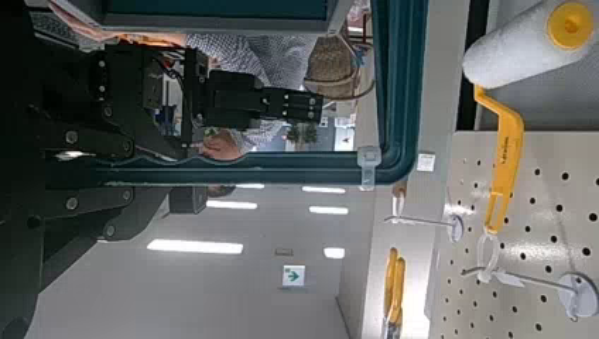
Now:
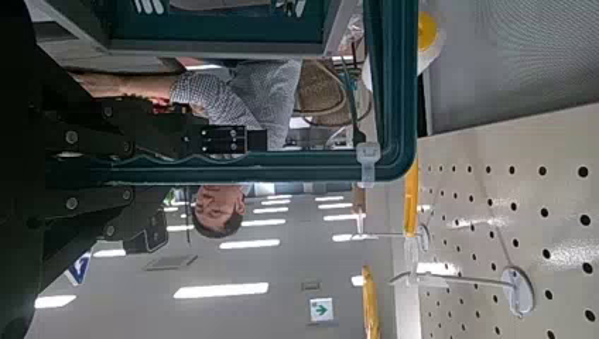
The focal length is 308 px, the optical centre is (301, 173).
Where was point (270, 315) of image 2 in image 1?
[241, 275]
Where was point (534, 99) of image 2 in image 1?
out of view
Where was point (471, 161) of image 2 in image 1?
[541, 164]
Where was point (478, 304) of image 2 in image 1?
[517, 300]
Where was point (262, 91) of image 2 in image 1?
[277, 52]
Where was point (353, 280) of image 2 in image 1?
[326, 252]
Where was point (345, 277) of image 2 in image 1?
[318, 248]
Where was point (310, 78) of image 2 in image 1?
[321, 45]
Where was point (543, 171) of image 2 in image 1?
out of view
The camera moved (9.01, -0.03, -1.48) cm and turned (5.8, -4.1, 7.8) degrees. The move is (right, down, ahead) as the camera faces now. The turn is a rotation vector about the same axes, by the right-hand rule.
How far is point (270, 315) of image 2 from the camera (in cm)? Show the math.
Match in image 1: (241, 275)
Lens distortion: small
Corrected for the turn = (241, 275) rotated by (-5.8, 4.1, -7.8) degrees = (279, 316)
Parallax in x = 279 − 270 = 9 px, too small to triangulate
Depth ≈ 301.7 cm
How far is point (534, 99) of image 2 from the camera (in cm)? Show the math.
Match in image 1: out of view, so can't triangulate
Depth ≈ 25.1 cm
